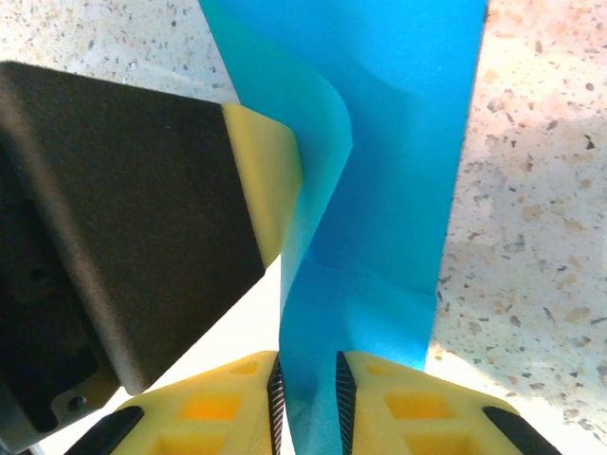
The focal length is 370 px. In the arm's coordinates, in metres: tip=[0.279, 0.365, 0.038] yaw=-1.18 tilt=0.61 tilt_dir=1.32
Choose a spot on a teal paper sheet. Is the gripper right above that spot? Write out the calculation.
Teal paper sheet: pixel (367, 78)
Spot straight below the gripper: (348, 336)
Gap right in the picture ≈ 0.005 m
Gap up in the picture ≈ 0.076 m
Picture right, in the arm's axes = (cos(yaw), sin(yaw)) = (cos(-1.18), sin(-1.18)) = (0.381, -0.925)
Picture up, in the arm's axes = (-sin(yaw), cos(yaw)) = (0.925, 0.381)
Move = gap right × picture right + gap up × picture up = 0.005 × (0.381, -0.925) + 0.076 × (0.925, 0.381) = (0.072, 0.024) m
New position = tip + move = (0.279, 0.365) + (0.072, 0.024) = (0.351, 0.389) m
Length of the move = √(0.072² + 0.024²) = 0.076 m
Lined up (within 0.02 m)? 0.076 ≥ 0.02, so no
